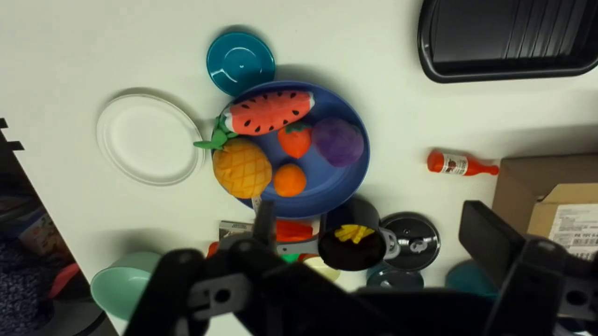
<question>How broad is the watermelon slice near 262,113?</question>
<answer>0.055 meters</answer>
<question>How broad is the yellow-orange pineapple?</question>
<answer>0.079 meters</answer>
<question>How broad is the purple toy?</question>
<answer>0.079 meters</answer>
